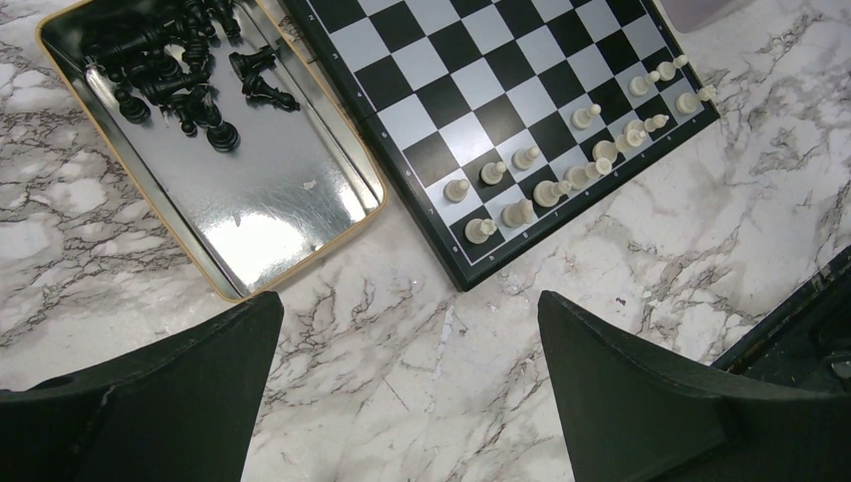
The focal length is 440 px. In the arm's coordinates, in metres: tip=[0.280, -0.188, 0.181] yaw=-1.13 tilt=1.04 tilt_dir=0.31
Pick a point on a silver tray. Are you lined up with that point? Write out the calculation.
Silver tray: pixel (258, 206)
Spot straight below the gripper: (367, 307)
Error right in the picture ≈ -0.075 m
Error up in the picture ≈ 0.069 m
Picture right, in the arm's axes = (cos(yaw), sin(yaw)) = (cos(-1.13), sin(-1.13)) = (0.427, -0.904)
Picture up, in the arm's axes = (-sin(yaw), cos(yaw)) = (0.904, 0.427)
Move = error right · picture right + error up · picture up = -0.075 · (0.427, -0.904) + 0.069 · (0.904, 0.427) = (0.030, 0.097) m
Goal = tip + move = (0.280, -0.188) + (0.030, 0.097) = (0.310, -0.091) m
Length of the move = √(0.030² + 0.097²) = 0.102 m
Lined up (within 0.02 m)? 0.102 ≥ 0.02, so no
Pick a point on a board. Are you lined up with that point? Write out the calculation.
Board: pixel (465, 75)
Spot straight below the gripper: (367, 307)
Error right in the picture ≈ 0.069 m
Error up in the picture ≈ 0.171 m
Picture right, in the arm's axes = (cos(yaw), sin(yaw)) = (cos(-1.13), sin(-1.13)) = (0.427, -0.904)
Picture up, in the arm's axes = (-sin(yaw), cos(yaw)) = (0.904, 0.427)
Move = error right · picture right + error up · picture up = 0.069 · (0.427, -0.904) + 0.171 · (0.904, 0.427) = (0.184, 0.011) m
Goal = tip + move = (0.280, -0.188) + (0.184, 0.011) = (0.464, -0.177) m
Length of the move = √(0.184² + 0.011²) = 0.184 m
Lined up (within 0.02 m)? 0.184 ≥ 0.02, so no
